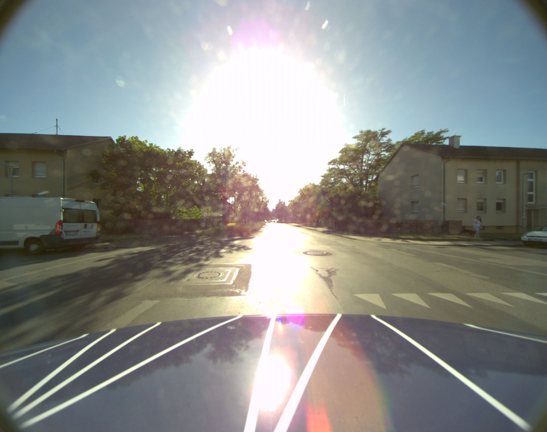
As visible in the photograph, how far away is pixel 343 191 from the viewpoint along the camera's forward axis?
2454 cm

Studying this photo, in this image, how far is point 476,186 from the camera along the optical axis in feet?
59.7

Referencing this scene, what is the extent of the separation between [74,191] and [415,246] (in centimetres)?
2708

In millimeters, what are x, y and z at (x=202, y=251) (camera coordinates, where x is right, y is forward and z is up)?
(-3498, 9344, -1644)

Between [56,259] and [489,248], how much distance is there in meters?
22.0

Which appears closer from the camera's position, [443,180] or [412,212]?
[443,180]

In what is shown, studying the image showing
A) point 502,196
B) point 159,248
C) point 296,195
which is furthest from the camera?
point 296,195

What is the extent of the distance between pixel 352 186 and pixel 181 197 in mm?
21109

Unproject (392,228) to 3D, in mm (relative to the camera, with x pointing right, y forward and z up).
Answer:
(10269, 16667, -884)

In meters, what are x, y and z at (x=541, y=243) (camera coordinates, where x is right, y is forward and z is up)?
(13.99, 10.08, -1.34)

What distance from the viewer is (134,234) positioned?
15464mm

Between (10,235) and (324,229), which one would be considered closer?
(10,235)

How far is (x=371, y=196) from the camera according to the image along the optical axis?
21.8m

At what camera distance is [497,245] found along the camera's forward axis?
1206 cm

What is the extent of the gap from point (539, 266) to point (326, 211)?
21.0 meters

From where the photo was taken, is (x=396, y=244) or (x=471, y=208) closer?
(x=396, y=244)

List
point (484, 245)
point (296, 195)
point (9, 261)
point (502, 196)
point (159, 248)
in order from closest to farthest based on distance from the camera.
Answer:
point (9, 261)
point (159, 248)
point (484, 245)
point (502, 196)
point (296, 195)

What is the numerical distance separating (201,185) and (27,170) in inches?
555

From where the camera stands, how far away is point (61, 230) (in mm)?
8205

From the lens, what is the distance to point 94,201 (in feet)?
63.1

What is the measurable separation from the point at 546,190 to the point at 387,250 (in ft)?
75.8

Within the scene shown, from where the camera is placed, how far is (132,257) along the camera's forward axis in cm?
801

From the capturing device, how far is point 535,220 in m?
18.7
